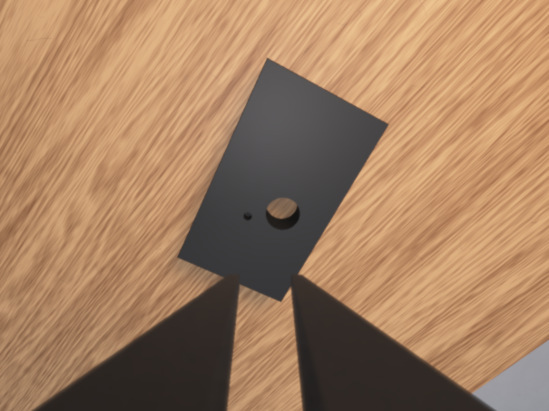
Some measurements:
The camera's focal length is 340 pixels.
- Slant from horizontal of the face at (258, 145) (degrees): 0 deg
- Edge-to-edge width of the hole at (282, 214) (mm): 21 mm
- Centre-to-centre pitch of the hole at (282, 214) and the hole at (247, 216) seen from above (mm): 22 mm
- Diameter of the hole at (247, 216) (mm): 5 mm
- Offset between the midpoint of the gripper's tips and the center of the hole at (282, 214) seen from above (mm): 19 mm
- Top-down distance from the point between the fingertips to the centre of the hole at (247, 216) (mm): 21 mm
